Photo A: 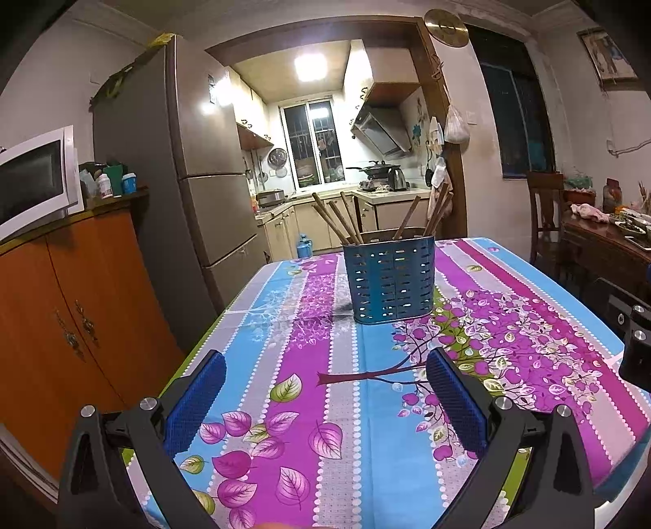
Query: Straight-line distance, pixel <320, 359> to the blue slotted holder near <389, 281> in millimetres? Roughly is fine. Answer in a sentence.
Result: Pixel <320, 359> and the blue slotted holder near <389, 281> are 162 mm apart.
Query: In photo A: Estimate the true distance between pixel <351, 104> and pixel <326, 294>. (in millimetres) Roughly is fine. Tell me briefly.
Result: Straight-line distance, pixel <351, 104> to pixel <326, 294>: 2747 mm.
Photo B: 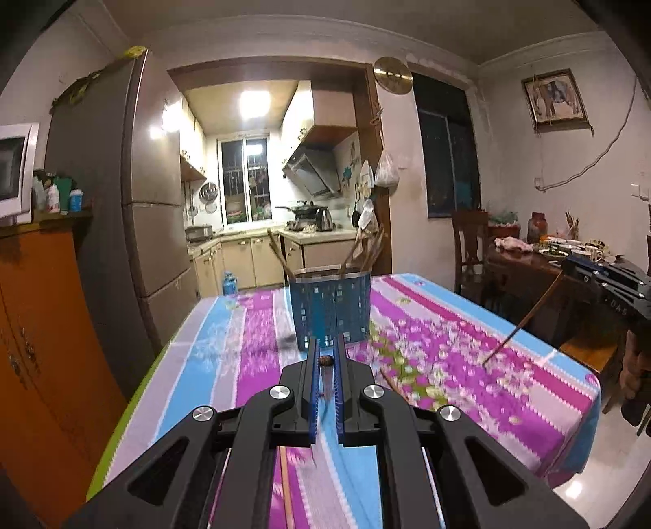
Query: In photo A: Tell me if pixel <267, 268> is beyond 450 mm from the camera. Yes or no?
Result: Yes.
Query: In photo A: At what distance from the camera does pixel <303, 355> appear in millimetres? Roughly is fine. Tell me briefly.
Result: Pixel <303, 355> sits 379 mm from the camera.
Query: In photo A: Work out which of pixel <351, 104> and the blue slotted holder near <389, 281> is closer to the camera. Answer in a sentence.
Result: Comparing pixel <351, 104> with the blue slotted holder near <389, 281>, the nearer to the camera is the blue slotted holder near <389, 281>.
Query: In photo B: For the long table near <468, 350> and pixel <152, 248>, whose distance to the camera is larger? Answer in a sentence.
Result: Between the long table near <468, 350> and pixel <152, 248>, the object deeper in the scene is pixel <152, 248>.
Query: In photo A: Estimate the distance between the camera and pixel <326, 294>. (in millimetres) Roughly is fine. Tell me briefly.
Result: From the lens, pixel <326, 294> is about 561 mm away.
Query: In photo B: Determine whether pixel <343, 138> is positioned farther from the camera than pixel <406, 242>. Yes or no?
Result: Yes.
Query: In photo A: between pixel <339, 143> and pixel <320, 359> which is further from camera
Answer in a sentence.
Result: Looking at pixel <339, 143> and pixel <320, 359>, the one further back is pixel <339, 143>.
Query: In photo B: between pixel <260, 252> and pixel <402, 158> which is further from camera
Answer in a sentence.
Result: Looking at pixel <260, 252> and pixel <402, 158>, the one further back is pixel <260, 252>.
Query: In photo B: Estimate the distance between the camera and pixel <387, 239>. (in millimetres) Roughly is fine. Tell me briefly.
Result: Pixel <387, 239> sits 1742 mm from the camera.
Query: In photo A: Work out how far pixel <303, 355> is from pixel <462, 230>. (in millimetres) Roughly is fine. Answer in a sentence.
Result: The segment joining pixel <303, 355> and pixel <462, 230> has a length of 1556 mm.
